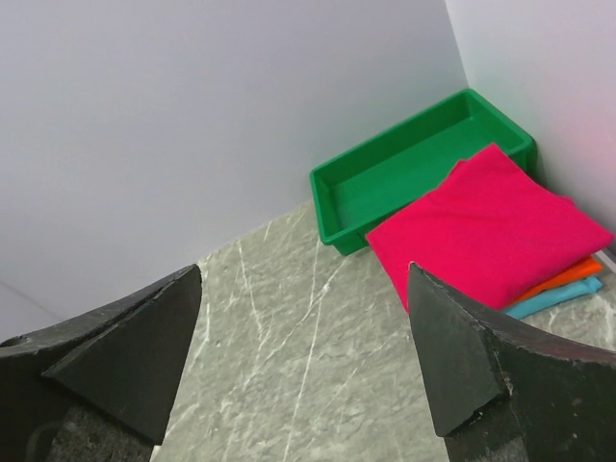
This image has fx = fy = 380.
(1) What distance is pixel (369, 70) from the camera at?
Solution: 0.717 metres
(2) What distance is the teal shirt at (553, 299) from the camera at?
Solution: 0.451 metres
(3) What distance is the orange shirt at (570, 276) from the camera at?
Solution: 0.439 metres
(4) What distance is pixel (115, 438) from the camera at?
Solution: 0.088 metres
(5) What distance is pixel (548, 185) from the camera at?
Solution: 0.612 metres
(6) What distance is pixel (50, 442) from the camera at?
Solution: 0.070 metres
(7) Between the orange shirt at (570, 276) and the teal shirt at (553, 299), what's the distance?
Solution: 0.034 metres
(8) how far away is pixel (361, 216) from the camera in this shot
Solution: 0.745 metres
